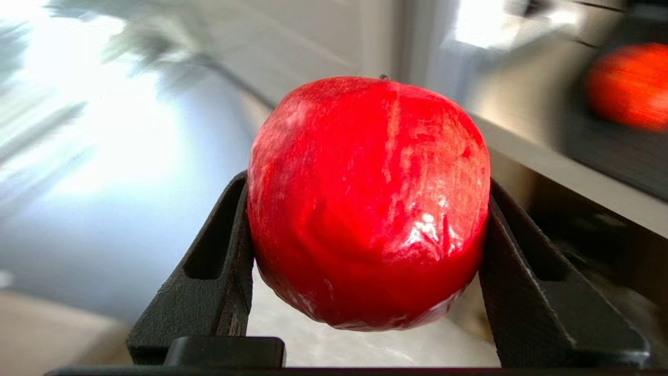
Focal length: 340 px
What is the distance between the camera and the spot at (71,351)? 94.3 centimeters.
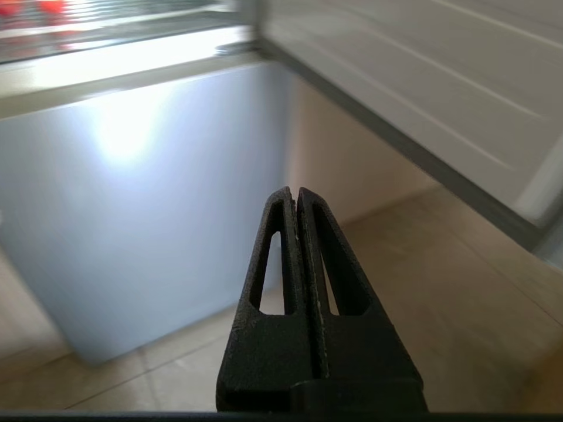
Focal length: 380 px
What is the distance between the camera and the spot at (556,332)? 120.8 centimeters.
